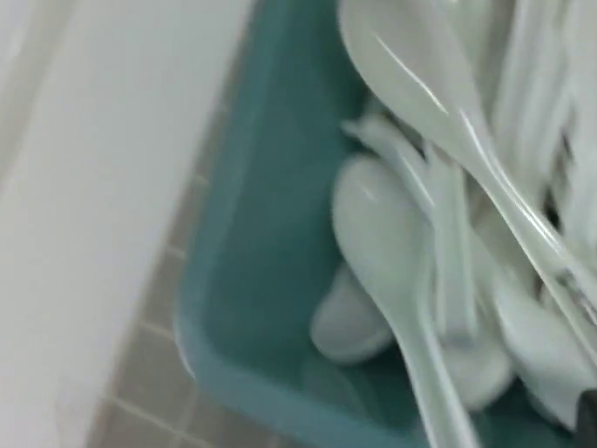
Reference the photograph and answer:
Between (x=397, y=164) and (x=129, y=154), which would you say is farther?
(x=129, y=154)

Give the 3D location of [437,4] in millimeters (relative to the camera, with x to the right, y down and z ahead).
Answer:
(55, -87, 310)

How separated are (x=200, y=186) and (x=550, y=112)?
189mm

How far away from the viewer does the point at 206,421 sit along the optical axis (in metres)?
0.385

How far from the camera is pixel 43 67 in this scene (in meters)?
0.482

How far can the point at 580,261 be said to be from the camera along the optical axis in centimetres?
27.0

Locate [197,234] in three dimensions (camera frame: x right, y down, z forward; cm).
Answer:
(-3.8, 0.4, 30.9)

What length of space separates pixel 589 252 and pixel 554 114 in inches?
2.16

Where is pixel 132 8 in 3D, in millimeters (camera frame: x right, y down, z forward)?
(-91, -119, 459)

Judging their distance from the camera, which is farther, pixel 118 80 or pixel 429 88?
pixel 118 80

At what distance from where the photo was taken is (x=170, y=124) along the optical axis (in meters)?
0.429

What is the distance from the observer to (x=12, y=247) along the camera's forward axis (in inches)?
18.19

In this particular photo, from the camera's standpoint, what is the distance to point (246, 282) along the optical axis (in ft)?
1.040

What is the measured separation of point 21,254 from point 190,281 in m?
0.189

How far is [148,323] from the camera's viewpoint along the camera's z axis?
41.1cm

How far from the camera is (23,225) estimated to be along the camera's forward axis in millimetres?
462

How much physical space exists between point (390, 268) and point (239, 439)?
0.124 m

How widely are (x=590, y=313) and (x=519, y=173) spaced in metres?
0.059

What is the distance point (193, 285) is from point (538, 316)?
129mm

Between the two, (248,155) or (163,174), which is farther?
(163,174)

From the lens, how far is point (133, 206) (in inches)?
16.87
